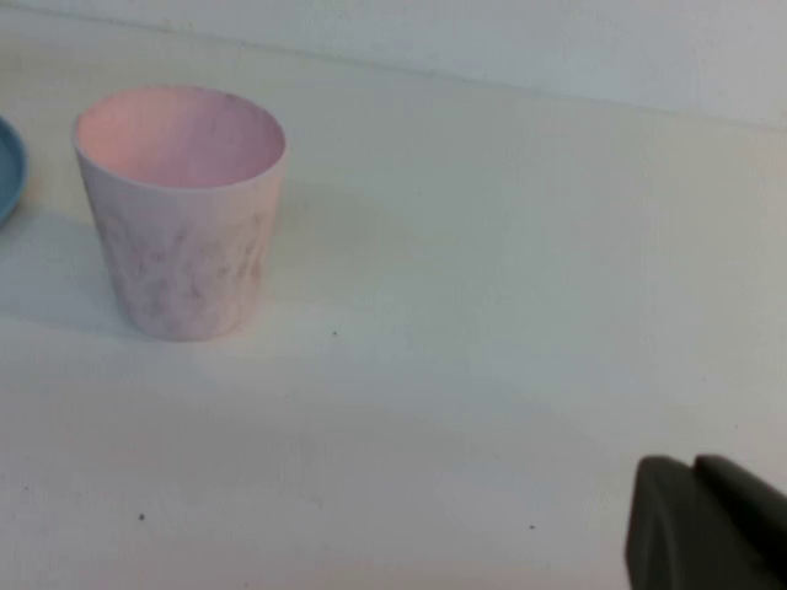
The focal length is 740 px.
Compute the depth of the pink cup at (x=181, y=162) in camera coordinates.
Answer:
Estimated at 32.5 centimetres.
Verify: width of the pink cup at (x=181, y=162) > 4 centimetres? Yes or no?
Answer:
Yes
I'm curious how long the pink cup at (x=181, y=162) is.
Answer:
It comes to about 10.4 centimetres.
